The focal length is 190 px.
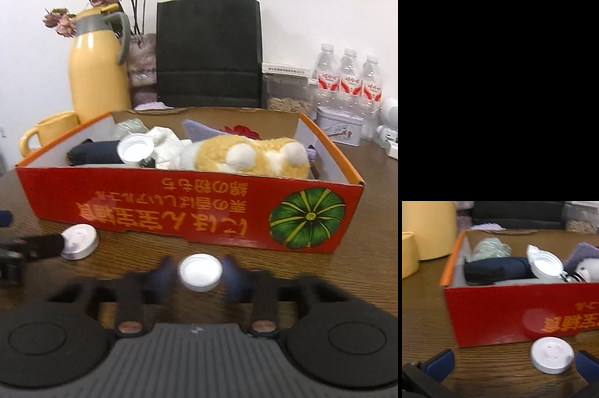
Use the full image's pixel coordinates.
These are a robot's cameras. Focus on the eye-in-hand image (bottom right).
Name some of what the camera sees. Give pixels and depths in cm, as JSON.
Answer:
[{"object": "larger white lid", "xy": [552, 358], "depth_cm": 15.7}]

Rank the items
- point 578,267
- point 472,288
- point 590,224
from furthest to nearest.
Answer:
point 590,224 → point 578,267 → point 472,288

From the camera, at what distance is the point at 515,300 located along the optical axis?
0.152m

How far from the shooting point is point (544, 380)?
0.148 meters

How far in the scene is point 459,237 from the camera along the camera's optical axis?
0.273 meters

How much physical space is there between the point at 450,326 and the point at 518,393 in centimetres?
11.3

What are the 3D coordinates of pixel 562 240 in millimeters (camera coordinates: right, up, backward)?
(126, 123, -352)

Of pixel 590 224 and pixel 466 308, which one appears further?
pixel 590 224

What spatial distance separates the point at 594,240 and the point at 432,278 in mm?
342

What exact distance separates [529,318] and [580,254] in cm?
15.0

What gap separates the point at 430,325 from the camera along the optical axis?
21.4cm

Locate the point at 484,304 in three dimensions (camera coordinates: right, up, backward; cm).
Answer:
(-1.3, -0.4, -15.2)

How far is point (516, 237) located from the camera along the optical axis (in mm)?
342

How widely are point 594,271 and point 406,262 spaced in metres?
0.320

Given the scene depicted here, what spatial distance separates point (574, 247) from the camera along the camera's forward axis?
0.362 m

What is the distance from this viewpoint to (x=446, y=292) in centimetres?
14.3

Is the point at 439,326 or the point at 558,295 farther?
the point at 439,326

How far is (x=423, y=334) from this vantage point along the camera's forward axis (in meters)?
0.200
